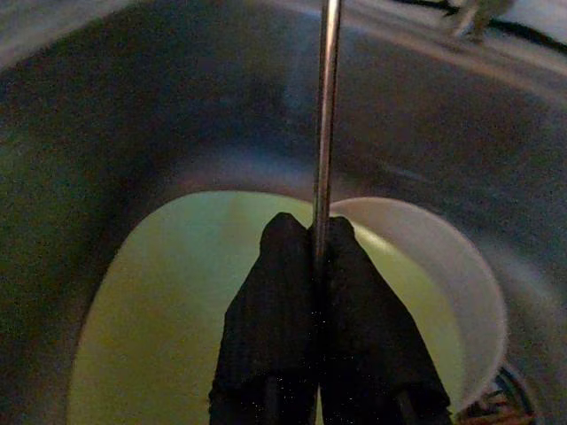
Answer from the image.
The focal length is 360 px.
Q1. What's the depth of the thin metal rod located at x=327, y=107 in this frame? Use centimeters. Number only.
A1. 8.0

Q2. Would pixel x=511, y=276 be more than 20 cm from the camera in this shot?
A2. yep

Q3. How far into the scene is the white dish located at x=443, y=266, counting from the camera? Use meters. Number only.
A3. 0.274

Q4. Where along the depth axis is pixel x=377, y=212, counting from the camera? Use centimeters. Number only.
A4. 29.6

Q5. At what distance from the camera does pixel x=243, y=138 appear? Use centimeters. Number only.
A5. 34.0

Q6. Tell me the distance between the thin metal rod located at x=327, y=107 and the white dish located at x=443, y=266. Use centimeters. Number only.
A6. 23.6

